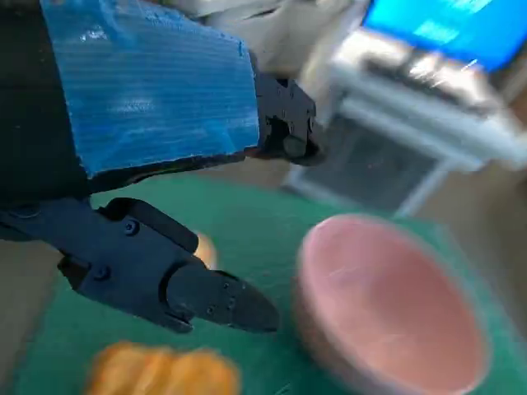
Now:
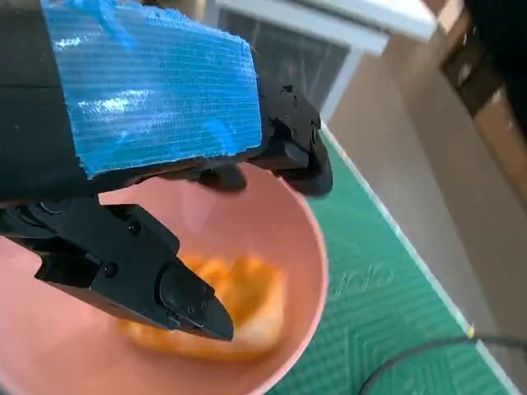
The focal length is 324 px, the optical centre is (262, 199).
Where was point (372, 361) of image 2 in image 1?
out of view
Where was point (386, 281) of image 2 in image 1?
[491, 362]
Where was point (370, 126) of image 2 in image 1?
[439, 222]
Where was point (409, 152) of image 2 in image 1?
[477, 256]
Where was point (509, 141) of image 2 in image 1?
out of view
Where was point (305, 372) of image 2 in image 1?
out of view
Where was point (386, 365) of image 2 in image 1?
out of view
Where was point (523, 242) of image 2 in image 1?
out of view
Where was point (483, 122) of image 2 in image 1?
out of view
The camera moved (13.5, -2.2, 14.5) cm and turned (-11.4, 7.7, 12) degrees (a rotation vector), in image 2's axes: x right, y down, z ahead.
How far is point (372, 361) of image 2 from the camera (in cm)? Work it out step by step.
Match in image 1: out of view, so can't triangulate
Depth by eye ≈ 27.1 cm
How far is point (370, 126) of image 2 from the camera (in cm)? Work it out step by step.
Match in image 1: (439, 222)
Lens distortion: small
With the camera's turn undone = (439, 222) rotated by (11.4, -7.7, -12) degrees = (383, 127)
Parallax in x = 383 - 370 = 13 px
Pixels from centre = 383 - 262 = 121 px
Depth = (focal length * move right - pixels from centre * move ahead) / parallax = (324 * 13.5 - 121 * 14.5) / 13 = (4374 - 1754.5) / 13 = 2619.5 / 13 = 201.5 cm
